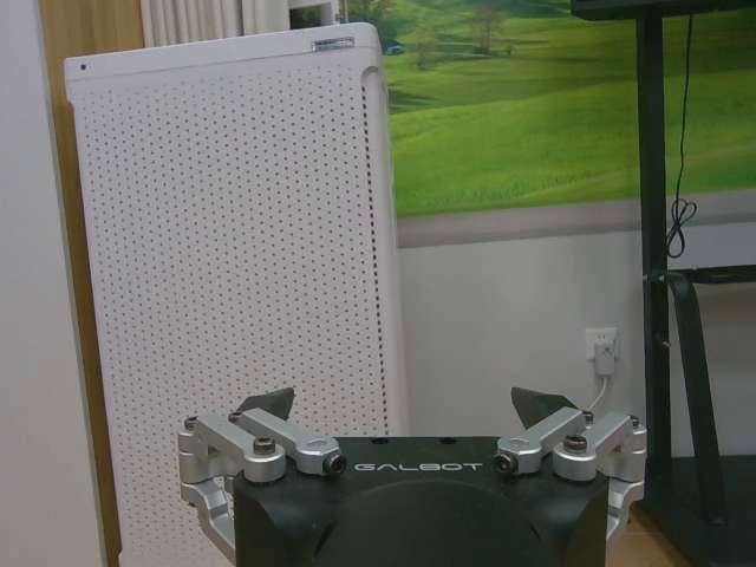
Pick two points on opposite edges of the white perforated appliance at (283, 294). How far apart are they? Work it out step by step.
Actual size ≈ 55.9 cm
Endpoints: (97, 316), (396, 282)
Apparent size = √((396 - 97)² + (316 - 282)²) = 301 px
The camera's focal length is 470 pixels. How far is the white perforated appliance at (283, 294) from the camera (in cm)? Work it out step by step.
Distance = focal length × actual size / apparent size = 470 × 55.9 / 301 = 87.3 cm
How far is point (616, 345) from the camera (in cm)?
125.4
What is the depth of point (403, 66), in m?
1.264
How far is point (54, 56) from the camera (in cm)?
88.0
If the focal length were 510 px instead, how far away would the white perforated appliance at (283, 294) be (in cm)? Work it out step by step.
Distance = focal length × actual size / apparent size = 510 × 55.9 / 301 = 94.7 cm
